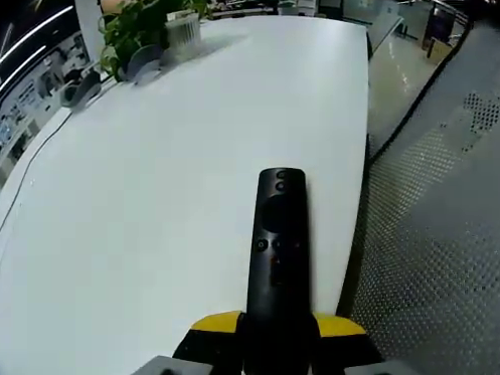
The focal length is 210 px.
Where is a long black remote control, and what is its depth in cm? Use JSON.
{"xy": [279, 320], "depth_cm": 10.4}
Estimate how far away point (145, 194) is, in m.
0.179
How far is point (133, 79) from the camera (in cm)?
34.4
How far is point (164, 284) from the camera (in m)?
0.134
